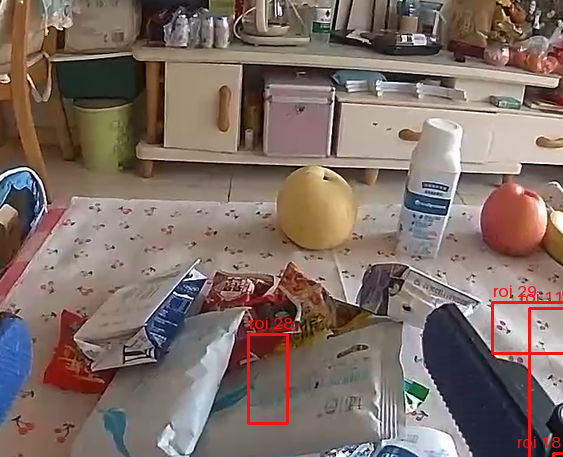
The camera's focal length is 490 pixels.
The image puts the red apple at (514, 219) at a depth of 47.8 cm.
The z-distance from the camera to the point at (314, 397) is 24.5 cm.
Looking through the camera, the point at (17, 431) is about 26.6 cm away.
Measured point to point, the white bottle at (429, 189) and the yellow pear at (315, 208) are 11.2 cm apart.
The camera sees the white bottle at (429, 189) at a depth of 45.3 cm.
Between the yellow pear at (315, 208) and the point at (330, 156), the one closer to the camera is the yellow pear at (315, 208).
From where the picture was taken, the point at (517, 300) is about 42.9 cm away.
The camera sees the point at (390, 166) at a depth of 159.1 cm.
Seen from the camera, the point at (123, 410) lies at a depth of 25.4 cm.
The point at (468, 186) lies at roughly 163.0 cm from the camera.
